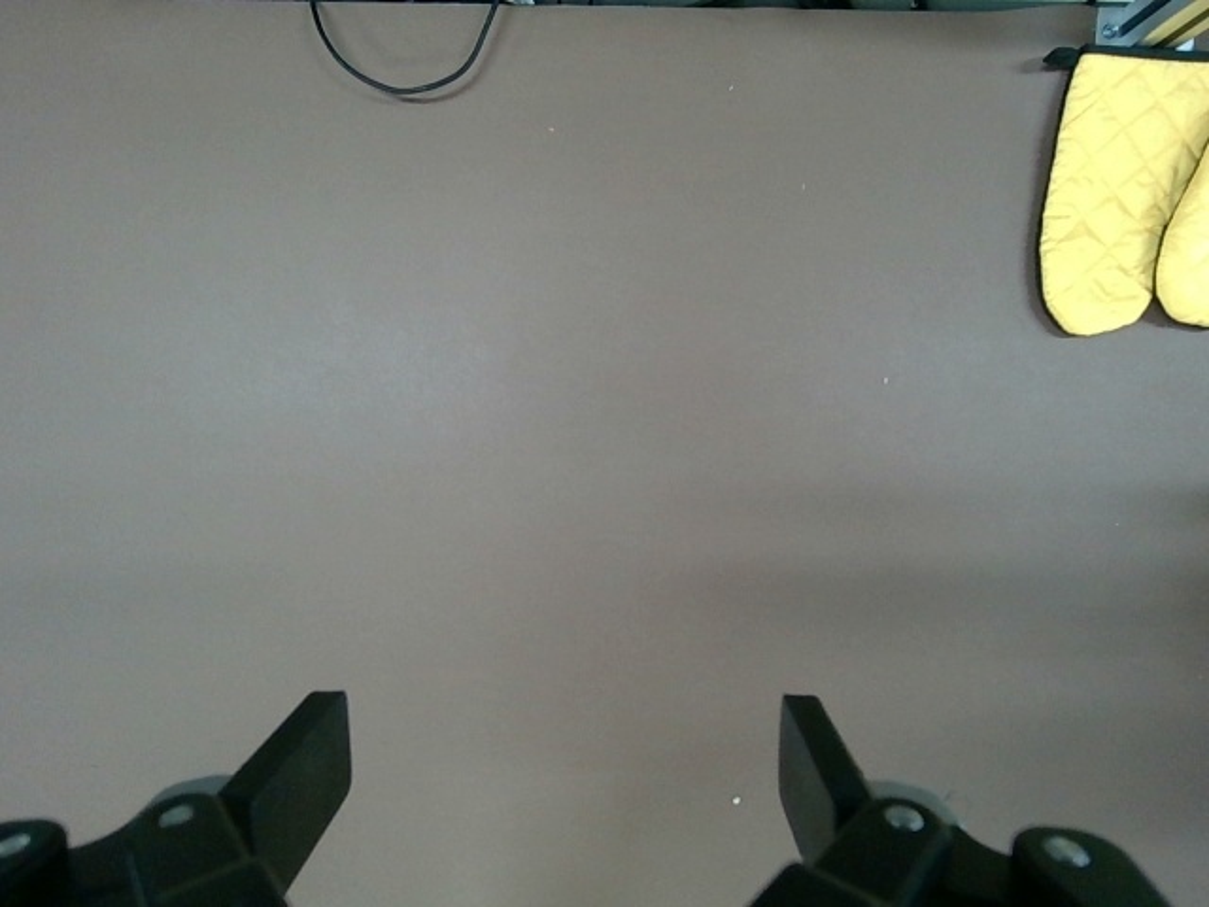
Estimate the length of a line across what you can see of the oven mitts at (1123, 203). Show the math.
Physical size ≈ 22.5 cm
Opposite edges: (1123, 50), (1123, 325)
Size in pixels = 325 − 50 = 275 px
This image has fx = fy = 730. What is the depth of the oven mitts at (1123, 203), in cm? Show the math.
Depth = focal length × physical size ÷ size in pixels = 730 × 22.5 ÷ 275 = 59.7 cm
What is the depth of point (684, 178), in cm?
62.2
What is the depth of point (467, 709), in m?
0.65
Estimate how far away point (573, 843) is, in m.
0.65
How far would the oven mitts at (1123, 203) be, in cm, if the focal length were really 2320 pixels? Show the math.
Depth = focal length × physical size ÷ size in pixels = 2320 × 22.5 ÷ 275 = 189.8 cm
